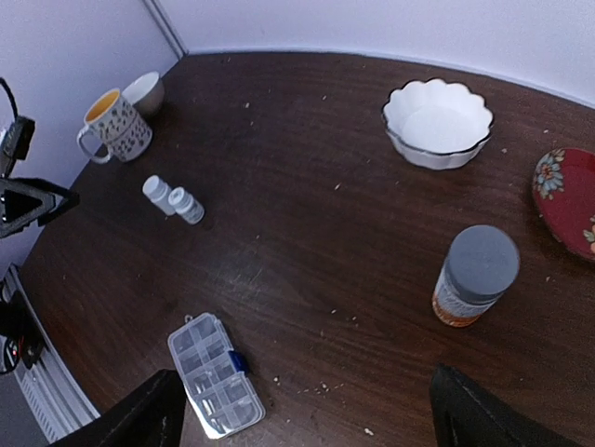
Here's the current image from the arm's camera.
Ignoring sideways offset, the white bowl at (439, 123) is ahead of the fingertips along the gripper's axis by 13.3 inches.
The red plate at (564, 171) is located 15.8 inches from the end effector's fingertips.
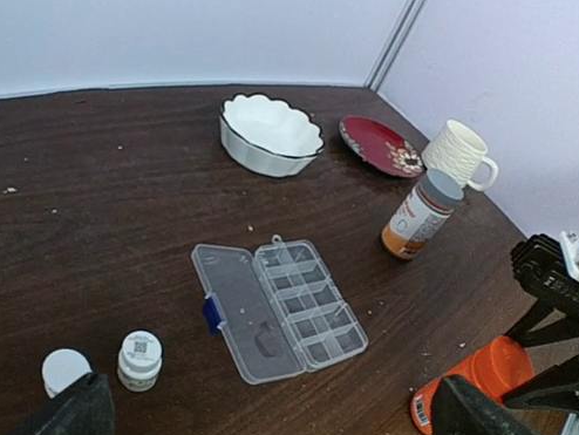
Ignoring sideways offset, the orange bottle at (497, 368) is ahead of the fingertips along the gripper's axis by 4.1 inches.
